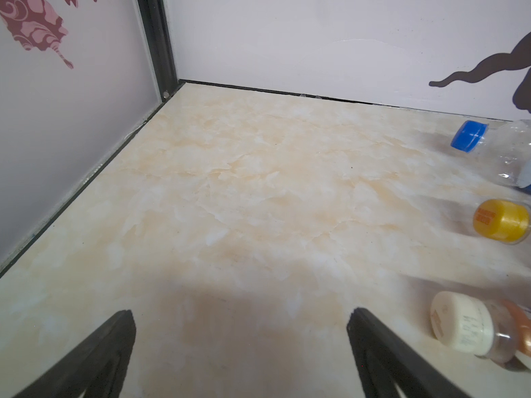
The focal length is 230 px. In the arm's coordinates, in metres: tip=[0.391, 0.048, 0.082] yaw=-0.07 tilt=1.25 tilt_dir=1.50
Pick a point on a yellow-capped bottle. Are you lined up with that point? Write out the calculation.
Yellow-capped bottle: at (506, 221)
Going straight down, the gripper lands at: (238, 365)
Gap right in the image: about 0.202 m
Gap up in the image: about 0.074 m
Image right, in the arm's axes = (cos(yaw), sin(yaw)) = (cos(-0.07), sin(-0.07)) = (0.998, -0.070)
Image up, in the arm's axes = (-sin(yaw), cos(yaw)) = (0.070, 0.998)
Move = gap right * image right + gap up * image up = 0.202 * (0.998, -0.070) + 0.074 * (0.070, 0.998) = (0.207, 0.060) m
Target = tip + move = (0.391, 0.048) + (0.207, 0.060) = (0.598, 0.108) m
Length of the move = sqrt(0.207^2 + 0.060^2) = 0.216 m
Lined up (within 0.02 m)? 0.216 >= 0.02, so no
